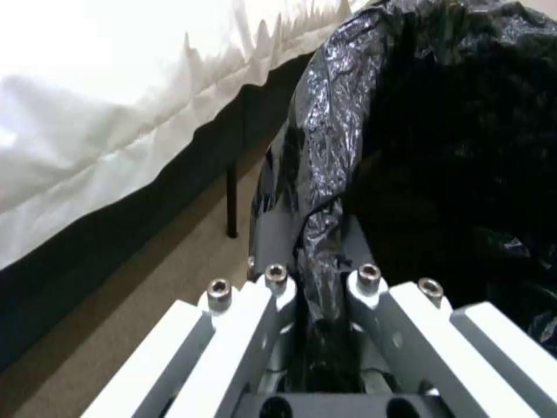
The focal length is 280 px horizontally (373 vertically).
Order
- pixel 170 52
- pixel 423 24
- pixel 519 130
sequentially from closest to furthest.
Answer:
pixel 423 24 → pixel 519 130 → pixel 170 52

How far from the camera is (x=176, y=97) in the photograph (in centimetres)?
31.8

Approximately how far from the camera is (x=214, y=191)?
891 millimetres

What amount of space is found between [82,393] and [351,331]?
1.841ft

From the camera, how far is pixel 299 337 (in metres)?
0.098

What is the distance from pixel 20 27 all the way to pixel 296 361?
241mm

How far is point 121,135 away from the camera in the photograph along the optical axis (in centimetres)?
27.0

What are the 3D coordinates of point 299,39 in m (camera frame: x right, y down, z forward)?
(0.051, -0.290, 0.649)

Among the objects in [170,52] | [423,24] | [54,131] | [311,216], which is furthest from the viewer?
[170,52]

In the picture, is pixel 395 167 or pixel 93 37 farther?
pixel 93 37

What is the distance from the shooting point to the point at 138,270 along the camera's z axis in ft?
2.147

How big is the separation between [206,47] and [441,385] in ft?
1.163

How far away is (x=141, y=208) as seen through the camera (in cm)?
40.0

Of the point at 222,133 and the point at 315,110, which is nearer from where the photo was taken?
the point at 315,110

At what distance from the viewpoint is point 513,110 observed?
0.539 ft

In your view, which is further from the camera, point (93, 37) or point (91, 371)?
point (91, 371)

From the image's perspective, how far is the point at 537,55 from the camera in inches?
5.85

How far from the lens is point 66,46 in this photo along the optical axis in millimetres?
212

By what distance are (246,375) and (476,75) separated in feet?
0.567

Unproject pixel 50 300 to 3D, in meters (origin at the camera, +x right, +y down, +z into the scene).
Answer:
(-0.258, 0.079, 0.318)

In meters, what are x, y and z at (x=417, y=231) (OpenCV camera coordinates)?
(0.105, 0.013, 0.211)

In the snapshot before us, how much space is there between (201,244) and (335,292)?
684 mm

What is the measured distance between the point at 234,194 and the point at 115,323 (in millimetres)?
335
